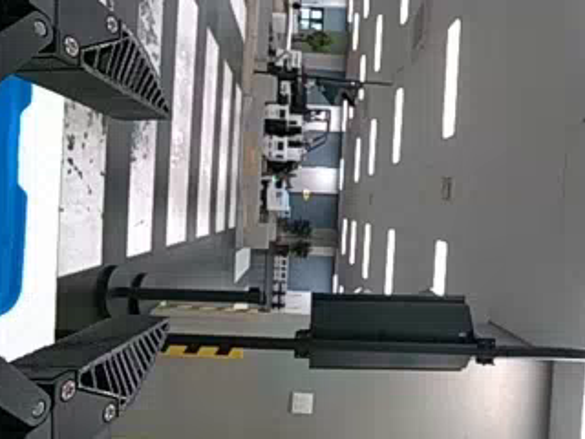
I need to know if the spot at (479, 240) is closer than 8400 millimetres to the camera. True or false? true
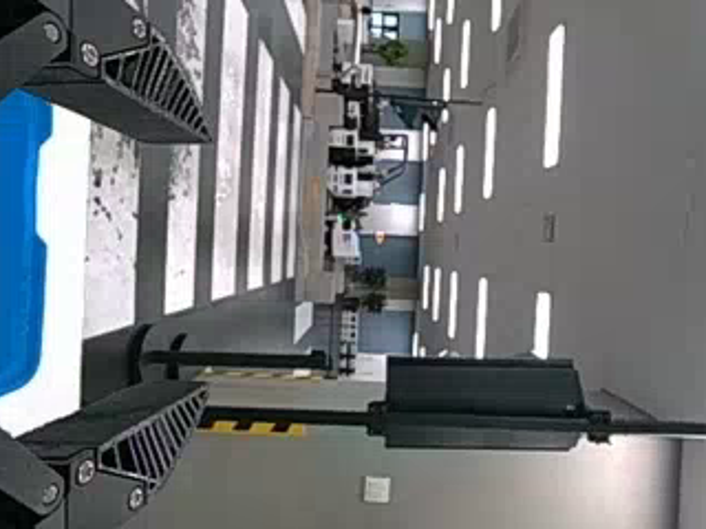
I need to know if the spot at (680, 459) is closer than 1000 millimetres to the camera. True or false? false
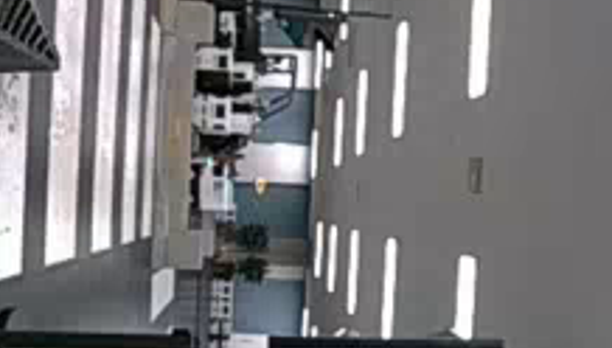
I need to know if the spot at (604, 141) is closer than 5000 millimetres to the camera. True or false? true
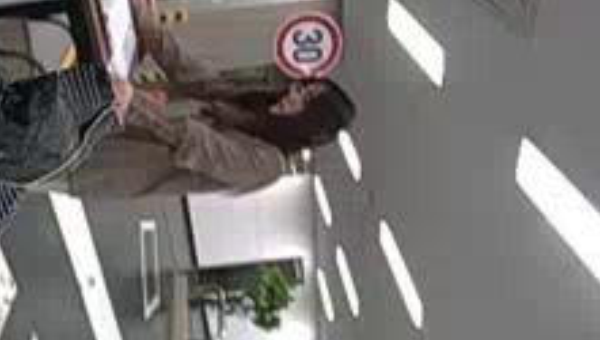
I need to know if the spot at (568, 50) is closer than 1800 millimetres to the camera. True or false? false
